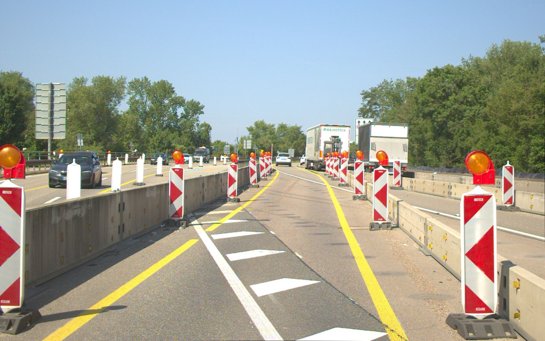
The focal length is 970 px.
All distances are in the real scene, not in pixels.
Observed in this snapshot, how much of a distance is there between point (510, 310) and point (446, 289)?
2.44 m

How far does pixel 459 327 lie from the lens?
842cm

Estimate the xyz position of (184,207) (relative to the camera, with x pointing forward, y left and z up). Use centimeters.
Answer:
(1998, 176, -83)

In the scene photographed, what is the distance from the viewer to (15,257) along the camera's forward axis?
8.32m

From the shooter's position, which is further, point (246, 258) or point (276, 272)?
point (246, 258)

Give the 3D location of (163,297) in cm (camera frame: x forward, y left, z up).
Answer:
(1045, 115, -139)

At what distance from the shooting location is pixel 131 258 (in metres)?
14.0

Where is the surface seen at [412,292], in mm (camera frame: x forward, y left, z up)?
(10931, -1594, -1404)

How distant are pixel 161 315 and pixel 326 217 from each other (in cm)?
1460

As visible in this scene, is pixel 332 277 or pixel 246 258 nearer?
pixel 332 277

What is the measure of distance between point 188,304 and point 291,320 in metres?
1.27

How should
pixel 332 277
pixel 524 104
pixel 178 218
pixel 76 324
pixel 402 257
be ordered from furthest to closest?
pixel 524 104 > pixel 178 218 > pixel 402 257 > pixel 332 277 > pixel 76 324

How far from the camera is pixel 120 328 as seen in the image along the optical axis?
849 cm

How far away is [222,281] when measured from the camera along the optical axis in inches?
459

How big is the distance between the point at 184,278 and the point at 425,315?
11.4 ft

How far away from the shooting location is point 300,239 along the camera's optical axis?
17738 millimetres

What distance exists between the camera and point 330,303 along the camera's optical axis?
10146 millimetres

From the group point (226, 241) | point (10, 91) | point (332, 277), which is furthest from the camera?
point (10, 91)

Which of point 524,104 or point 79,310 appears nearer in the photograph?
point 79,310

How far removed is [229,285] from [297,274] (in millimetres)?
1445

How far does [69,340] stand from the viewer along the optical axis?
7948 mm

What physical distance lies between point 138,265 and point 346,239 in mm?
5380

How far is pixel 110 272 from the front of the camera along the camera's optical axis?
485 inches
